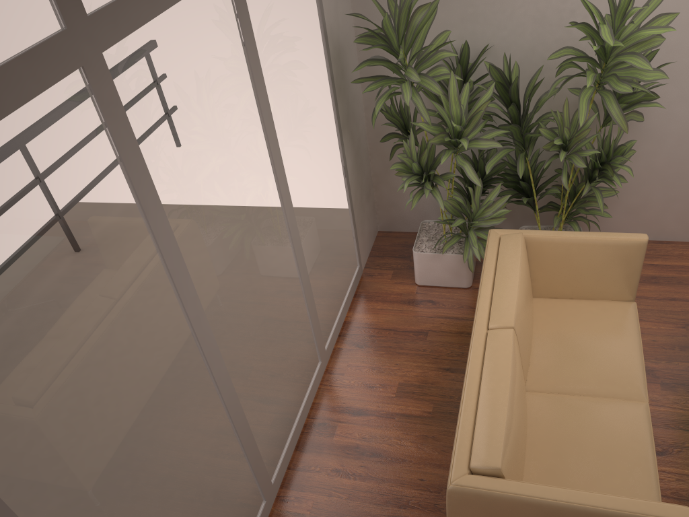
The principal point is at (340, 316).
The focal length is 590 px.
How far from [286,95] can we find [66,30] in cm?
154

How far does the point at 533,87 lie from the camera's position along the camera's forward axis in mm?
3583

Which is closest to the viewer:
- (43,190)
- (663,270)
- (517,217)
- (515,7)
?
(43,190)

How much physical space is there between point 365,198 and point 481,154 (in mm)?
1059

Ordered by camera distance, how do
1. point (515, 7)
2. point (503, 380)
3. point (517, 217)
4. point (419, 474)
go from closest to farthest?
point (503, 380) → point (419, 474) → point (515, 7) → point (517, 217)

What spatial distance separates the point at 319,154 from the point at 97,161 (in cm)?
195

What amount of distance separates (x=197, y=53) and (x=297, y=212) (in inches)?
46.2

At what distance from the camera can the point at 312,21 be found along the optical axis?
3280mm

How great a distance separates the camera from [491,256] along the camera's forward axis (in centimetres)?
333

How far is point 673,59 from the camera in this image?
11.9 ft

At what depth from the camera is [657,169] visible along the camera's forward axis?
411 cm

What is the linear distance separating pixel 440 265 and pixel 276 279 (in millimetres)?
1626

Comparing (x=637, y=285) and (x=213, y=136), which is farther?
(x=637, y=285)

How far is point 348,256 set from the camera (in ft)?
14.0

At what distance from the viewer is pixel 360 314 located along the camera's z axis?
4337 millimetres

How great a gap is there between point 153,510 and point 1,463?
766 mm

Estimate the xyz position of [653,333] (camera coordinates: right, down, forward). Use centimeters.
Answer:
(200, 11, 379)

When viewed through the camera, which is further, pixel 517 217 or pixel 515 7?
pixel 517 217

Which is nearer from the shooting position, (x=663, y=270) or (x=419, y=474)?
(x=419, y=474)

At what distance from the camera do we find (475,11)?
148 inches

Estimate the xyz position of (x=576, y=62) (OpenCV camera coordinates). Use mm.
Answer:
(1510, -1622, 3795)

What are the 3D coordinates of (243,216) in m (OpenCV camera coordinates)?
(-0.43, -0.45, 2.66)

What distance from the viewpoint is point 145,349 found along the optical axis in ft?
6.70
